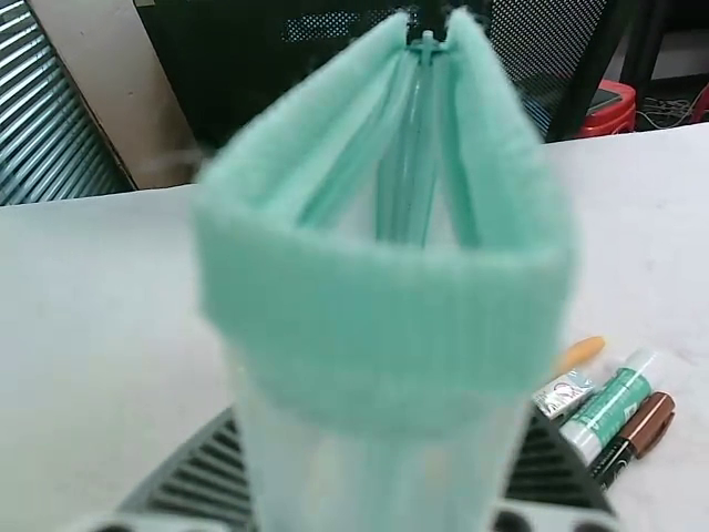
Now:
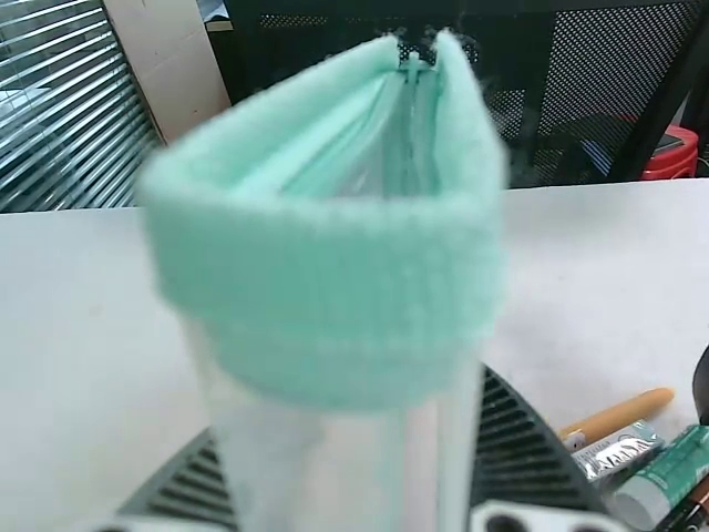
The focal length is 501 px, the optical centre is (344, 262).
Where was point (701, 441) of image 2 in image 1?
[628, 383]
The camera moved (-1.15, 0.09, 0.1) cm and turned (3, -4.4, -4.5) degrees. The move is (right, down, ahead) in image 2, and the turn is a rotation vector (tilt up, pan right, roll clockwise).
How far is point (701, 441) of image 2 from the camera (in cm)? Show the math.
In image 1: (628, 383)
Lens distortion: small
With the camera's turn undone = (628, 383) rotated by (-3, 4.4, 4.5) degrees = (674, 443)
Shift in x = 674 - 701 = -27 px
Pixels from centre = 674 - 344 = 330 px
Depth = (focal length × move right - pixels from centre × move ahead) / shift = (501 × (-1.15) - 330 × 0.1) / (-27) = (-576.15 - 33) / (-27) = -609.15 / (-27) = 22.6 cm
